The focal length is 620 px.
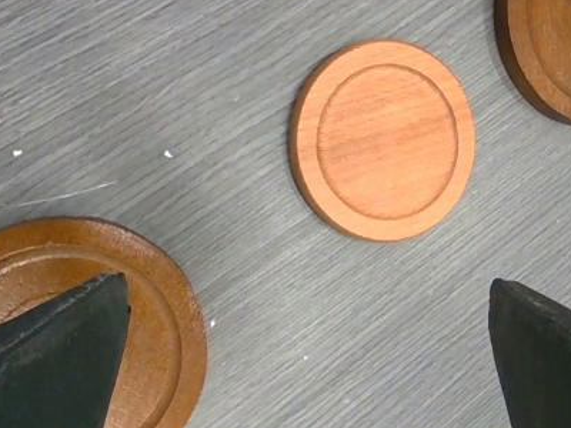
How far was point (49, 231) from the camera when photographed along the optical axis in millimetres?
235

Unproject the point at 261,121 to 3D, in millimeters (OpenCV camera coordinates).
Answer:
(-10, -39, 263)

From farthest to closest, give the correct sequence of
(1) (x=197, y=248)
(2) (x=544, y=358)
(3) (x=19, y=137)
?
1. (1) (x=197, y=248)
2. (3) (x=19, y=137)
3. (2) (x=544, y=358)

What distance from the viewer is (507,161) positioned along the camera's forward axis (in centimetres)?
30.0

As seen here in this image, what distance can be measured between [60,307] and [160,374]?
13.9 centimetres

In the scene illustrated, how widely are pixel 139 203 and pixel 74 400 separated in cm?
13.9

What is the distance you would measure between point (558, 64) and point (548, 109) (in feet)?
0.072

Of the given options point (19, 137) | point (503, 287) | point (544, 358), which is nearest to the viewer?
point (544, 358)

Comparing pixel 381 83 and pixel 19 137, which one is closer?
pixel 19 137

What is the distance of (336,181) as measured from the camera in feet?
0.881

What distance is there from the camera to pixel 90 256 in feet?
0.786

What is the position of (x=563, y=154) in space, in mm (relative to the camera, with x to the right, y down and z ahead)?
(143, -30, 310)

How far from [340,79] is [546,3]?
0.112 metres

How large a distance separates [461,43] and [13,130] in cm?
19.9

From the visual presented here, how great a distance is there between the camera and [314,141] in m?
0.264

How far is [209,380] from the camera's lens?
0.265 meters

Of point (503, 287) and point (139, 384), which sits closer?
point (503, 287)

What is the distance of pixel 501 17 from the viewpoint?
28.5 centimetres

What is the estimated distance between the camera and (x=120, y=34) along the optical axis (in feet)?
0.802

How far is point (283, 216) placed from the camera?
269 millimetres

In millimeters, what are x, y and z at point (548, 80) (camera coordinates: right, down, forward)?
(127, -64, 291)

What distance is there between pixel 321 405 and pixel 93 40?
18.4 centimetres

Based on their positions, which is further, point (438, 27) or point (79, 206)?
point (438, 27)
